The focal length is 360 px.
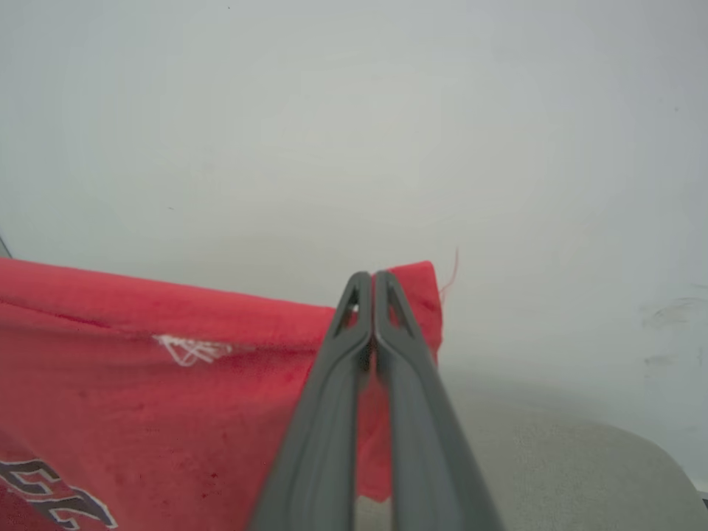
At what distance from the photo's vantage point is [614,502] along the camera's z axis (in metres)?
0.379

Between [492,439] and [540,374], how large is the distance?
227 millimetres

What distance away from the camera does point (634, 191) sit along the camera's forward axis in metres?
0.437

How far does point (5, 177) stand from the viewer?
0.804m

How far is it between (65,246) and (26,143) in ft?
0.781

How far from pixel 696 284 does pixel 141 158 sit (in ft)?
2.958

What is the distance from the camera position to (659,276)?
0.478m

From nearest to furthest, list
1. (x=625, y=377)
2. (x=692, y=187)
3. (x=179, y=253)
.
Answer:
(x=692, y=187) → (x=625, y=377) → (x=179, y=253)

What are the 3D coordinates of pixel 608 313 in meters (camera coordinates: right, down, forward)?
(0.387, 0.072, 0.527)

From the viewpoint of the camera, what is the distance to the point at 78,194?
0.751 meters

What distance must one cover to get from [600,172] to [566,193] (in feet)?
0.151

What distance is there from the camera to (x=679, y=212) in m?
0.432

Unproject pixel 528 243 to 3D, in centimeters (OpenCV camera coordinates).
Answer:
(25.4, -3.2, 51.4)

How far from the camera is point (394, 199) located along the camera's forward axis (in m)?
0.545

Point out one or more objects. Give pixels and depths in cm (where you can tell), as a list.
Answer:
- grey fabric-covered table (563, 457): 42.8 cm
- garment (84, 331)
- small white logo (191, 347)

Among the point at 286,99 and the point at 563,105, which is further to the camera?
the point at 286,99

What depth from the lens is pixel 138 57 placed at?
56.1cm

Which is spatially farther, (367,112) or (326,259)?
(326,259)
